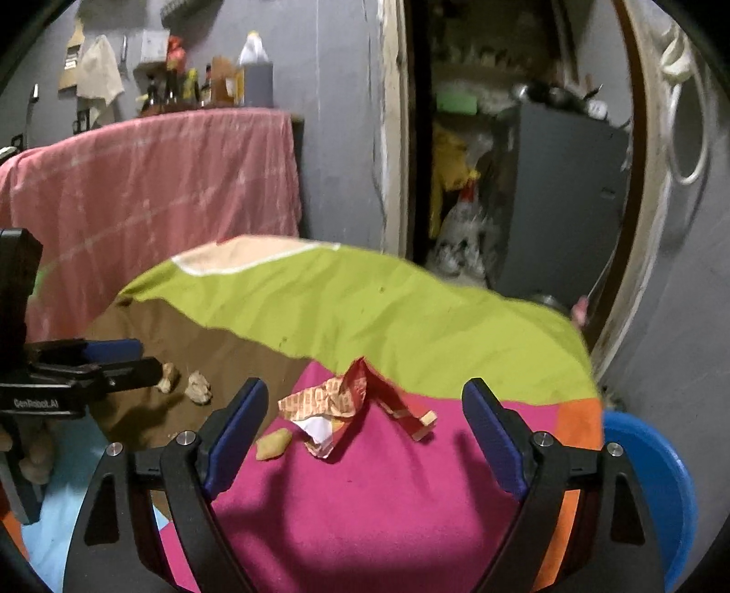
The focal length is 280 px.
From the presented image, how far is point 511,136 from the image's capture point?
2.583 ft

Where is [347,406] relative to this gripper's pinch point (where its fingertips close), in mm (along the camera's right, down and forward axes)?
(-8, 13, 1)

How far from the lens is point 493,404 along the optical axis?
3.28 inches

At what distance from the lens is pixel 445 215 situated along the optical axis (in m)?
1.49

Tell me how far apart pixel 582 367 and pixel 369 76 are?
0.68 m

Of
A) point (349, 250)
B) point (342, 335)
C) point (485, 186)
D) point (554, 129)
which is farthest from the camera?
point (485, 186)

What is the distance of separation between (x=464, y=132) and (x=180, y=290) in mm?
1706

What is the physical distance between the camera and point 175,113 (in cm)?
28.2

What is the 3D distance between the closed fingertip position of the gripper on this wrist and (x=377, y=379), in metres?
0.01

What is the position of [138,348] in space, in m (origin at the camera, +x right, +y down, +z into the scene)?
(-0.183, 0.037, 0.175)

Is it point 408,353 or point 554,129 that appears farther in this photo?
point 554,129

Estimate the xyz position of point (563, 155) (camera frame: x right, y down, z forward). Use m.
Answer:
(0.686, -0.506, 0.673)

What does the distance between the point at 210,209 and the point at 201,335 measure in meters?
0.28

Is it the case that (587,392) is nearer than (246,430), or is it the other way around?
(246,430)

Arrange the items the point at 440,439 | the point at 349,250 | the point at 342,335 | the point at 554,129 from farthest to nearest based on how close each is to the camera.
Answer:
the point at 554,129, the point at 349,250, the point at 342,335, the point at 440,439

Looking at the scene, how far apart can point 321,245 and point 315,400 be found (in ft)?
0.88

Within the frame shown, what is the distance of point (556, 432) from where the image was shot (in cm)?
11.4

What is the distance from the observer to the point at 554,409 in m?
0.12

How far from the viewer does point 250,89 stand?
17.29 inches

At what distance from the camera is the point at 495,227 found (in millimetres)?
1147

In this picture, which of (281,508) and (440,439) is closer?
(281,508)

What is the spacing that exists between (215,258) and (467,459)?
0.34 meters

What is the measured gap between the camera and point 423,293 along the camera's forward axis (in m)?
0.26

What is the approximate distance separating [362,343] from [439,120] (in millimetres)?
1703

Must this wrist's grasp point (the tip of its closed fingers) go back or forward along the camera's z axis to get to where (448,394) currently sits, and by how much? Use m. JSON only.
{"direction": "forward", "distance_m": 0.030}

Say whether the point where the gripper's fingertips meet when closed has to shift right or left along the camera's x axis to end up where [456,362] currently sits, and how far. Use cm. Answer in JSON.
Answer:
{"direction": "right", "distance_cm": 6.2}

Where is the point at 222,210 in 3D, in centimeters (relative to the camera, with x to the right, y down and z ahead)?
(-24.2, -16.3, 42.5)
